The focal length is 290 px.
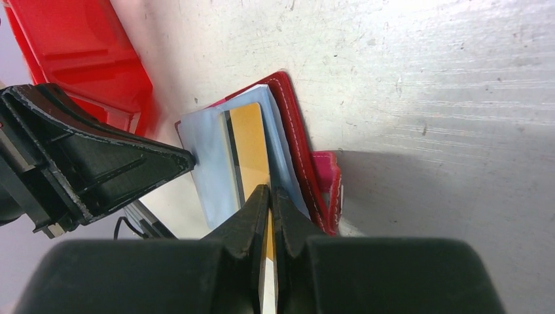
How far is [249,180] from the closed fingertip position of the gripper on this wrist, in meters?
0.029

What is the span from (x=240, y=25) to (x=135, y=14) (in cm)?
15.4

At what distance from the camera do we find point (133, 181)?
215 millimetres

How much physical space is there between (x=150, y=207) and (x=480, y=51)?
52.4 centimetres

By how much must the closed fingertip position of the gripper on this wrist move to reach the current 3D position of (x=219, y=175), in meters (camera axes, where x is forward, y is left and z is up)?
(0.061, 0.038, 0.004)

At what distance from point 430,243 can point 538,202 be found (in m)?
0.071

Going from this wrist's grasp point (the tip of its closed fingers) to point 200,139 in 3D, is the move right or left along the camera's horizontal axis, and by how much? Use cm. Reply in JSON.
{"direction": "left", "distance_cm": 5.5}

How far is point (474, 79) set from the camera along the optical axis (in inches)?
3.12

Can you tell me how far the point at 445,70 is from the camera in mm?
84

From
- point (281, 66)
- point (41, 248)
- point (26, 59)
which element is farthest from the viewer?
point (41, 248)

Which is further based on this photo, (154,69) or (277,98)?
(154,69)

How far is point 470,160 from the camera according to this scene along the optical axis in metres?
0.087

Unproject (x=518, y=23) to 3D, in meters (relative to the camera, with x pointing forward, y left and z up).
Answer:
(0.069, -0.059, 0.033)

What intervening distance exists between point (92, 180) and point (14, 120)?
58 millimetres

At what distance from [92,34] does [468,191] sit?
309 millimetres

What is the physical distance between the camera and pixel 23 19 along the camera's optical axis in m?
0.229

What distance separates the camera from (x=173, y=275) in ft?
0.103

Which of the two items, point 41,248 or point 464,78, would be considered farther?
point 41,248

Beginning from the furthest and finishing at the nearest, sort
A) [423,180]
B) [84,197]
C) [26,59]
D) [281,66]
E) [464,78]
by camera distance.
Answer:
[26,59], [84,197], [281,66], [423,180], [464,78]

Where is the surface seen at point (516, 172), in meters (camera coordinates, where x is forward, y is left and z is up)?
(0.080, -0.068, -0.005)

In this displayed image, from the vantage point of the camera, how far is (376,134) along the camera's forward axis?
10.9cm

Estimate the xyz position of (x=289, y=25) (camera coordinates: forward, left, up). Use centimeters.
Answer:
(12.2, -0.6, 5.7)

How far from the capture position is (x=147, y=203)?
1.716 feet

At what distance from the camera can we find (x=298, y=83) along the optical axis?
0.130m

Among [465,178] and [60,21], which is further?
[60,21]

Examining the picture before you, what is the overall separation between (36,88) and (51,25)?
0.273 ft

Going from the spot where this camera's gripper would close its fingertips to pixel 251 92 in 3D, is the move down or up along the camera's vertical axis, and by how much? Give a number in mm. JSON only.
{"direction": "up", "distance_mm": 52}
